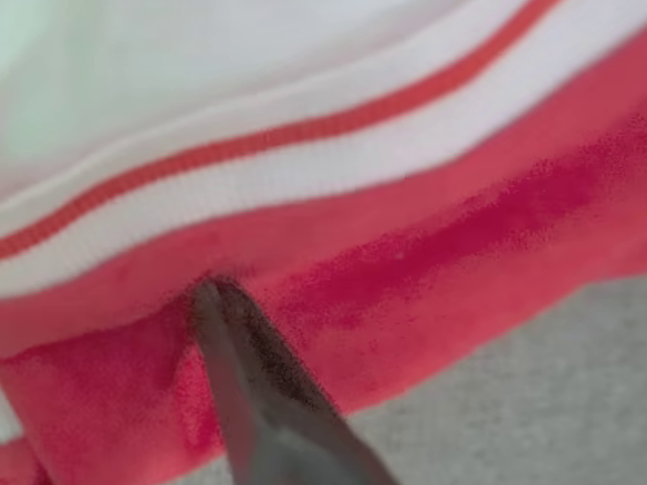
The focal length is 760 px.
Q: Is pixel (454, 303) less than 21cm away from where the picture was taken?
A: Yes
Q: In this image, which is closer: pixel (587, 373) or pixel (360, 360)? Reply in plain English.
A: Of pixel (587, 373) and pixel (360, 360), the lower depth value goes to pixel (360, 360).
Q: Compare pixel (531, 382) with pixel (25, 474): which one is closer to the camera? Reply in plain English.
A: Checking pixel (531, 382) against pixel (25, 474), the one with less depth is pixel (25, 474).
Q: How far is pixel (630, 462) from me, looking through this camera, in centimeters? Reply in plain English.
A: From the lens, pixel (630, 462) is about 17.5cm away.
